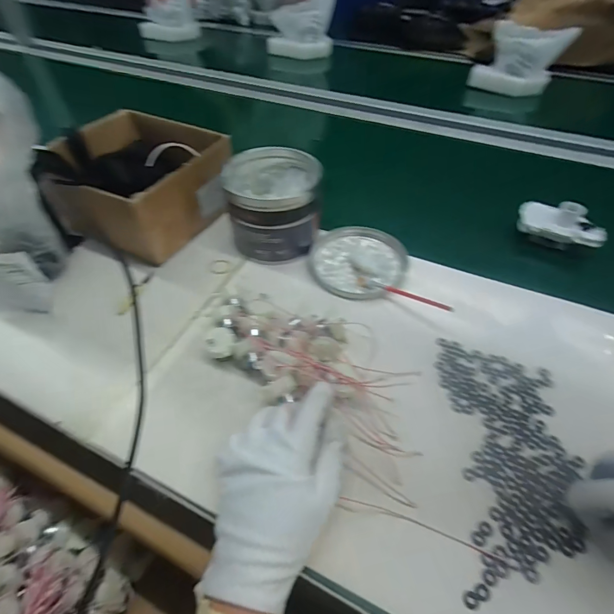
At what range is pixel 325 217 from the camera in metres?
2.209

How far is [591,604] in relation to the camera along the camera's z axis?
0.867 feet

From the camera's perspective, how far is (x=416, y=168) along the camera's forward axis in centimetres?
169.4

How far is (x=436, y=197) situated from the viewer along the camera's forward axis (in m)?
1.601

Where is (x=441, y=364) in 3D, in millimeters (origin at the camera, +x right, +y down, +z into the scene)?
(145, 62, 395)

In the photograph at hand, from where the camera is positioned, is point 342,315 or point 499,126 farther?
point 499,126

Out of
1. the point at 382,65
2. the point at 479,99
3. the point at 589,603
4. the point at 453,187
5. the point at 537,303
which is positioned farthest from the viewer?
the point at 453,187

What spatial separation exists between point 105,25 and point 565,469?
5.471 feet

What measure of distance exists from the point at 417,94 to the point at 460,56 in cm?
24.8

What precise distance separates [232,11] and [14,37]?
672 millimetres

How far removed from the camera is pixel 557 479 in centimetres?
31.8

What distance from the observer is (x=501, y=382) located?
381mm

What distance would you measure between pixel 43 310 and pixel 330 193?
1.846 metres

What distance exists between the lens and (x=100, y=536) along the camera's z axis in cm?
45.4

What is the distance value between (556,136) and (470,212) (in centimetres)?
51.5

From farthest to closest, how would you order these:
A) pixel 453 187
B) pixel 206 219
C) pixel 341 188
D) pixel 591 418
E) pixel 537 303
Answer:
1. pixel 341 188
2. pixel 453 187
3. pixel 206 219
4. pixel 537 303
5. pixel 591 418

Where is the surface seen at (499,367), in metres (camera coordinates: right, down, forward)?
(0.205, 0.065, 0.390)

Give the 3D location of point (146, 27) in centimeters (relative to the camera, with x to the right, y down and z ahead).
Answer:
(-52.4, -90.9, 119.2)

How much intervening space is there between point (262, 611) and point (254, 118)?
1727mm

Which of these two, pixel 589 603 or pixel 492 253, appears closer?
pixel 589 603

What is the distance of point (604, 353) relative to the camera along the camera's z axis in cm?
39.3

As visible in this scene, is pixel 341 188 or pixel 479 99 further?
pixel 341 188

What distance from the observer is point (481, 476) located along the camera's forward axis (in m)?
0.320
